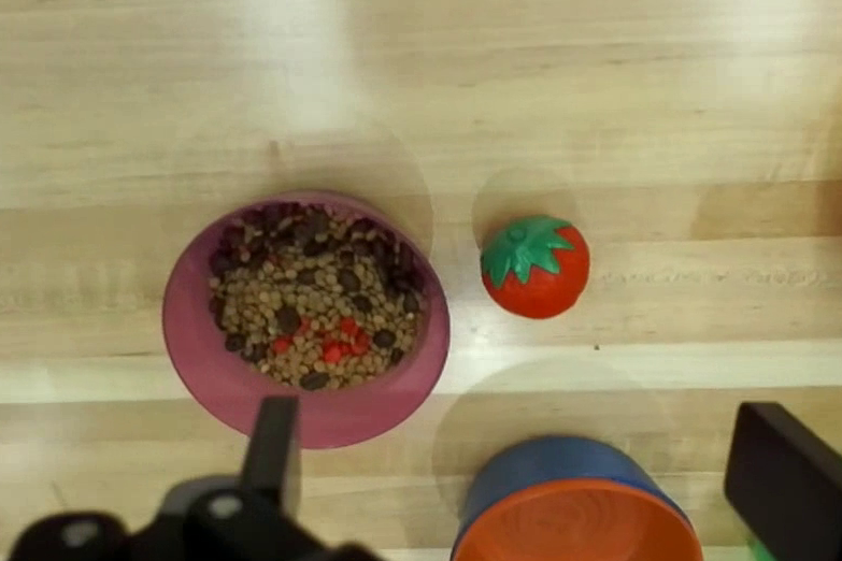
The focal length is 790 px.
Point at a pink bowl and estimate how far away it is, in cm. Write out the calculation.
Pixel: (344, 415)
Edges: (214, 415), (399, 230)
Size in pixels = sqrt((399 - 214)^2 + (415 - 230)^2) = 262 px
Real size ≈ 11.5 cm
Distance = focal length * real size / size in pixels = 790 * 11.5 / 262 = 34.7 cm
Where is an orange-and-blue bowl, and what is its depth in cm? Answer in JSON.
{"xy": [575, 541], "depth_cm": 42.5}
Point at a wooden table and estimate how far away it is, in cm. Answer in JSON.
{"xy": [8, 150], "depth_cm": 34.2}
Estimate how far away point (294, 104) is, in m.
0.329
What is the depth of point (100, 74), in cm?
32.6
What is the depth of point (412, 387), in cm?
35.3
